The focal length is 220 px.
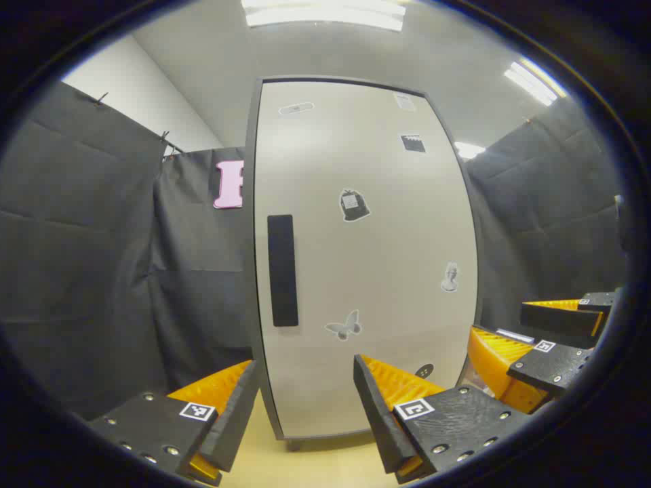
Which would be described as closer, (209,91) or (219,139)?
(209,91)

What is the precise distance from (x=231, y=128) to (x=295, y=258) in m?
2.933

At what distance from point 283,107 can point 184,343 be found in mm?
1096

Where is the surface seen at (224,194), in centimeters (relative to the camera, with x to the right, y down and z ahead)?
(-53.2, -30.6, 103.3)

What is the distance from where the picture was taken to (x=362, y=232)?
284 mm

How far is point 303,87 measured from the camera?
311mm

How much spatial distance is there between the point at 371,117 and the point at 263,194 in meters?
0.242

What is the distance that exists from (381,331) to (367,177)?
0.247 meters

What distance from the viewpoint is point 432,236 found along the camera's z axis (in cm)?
29.5

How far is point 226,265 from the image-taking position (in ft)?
3.086

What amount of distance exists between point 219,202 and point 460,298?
1.115 meters

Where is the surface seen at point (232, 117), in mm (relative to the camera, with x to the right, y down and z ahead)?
(-1108, -1828, 2104)

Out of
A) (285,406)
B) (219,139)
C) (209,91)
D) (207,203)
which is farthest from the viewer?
(219,139)

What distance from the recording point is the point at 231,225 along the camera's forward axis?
1.010 metres

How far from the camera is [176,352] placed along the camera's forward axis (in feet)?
2.405

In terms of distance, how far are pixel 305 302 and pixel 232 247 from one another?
0.833 meters

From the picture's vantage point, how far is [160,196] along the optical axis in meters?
0.857

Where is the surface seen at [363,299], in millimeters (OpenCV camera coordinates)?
(51, 84, 276)

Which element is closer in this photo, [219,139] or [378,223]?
[378,223]

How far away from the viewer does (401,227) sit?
291 mm

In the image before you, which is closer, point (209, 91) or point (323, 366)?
point (323, 366)

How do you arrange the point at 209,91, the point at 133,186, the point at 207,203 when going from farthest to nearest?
the point at 209,91, the point at 207,203, the point at 133,186

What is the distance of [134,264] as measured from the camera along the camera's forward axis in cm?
67.8
